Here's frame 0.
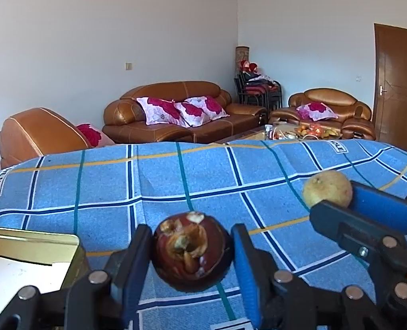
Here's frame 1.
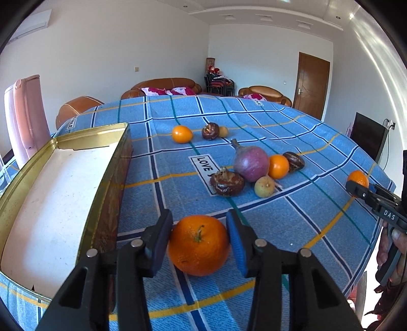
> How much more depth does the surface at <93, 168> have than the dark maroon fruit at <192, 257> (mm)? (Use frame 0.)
244 mm.
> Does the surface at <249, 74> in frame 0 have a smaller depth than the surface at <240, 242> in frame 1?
No.
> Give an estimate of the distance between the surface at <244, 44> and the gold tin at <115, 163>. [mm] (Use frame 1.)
4717 mm.
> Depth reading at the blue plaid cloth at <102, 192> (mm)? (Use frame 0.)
320 mm.
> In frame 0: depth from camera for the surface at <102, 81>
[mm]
2460 mm.
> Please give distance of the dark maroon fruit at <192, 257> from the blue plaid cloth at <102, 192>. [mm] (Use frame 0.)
259 mm.
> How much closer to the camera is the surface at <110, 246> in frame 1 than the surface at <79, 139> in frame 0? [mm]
1007 mm.
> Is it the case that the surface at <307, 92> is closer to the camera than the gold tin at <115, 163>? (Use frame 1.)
No.
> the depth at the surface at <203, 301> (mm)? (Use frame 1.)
87 mm.
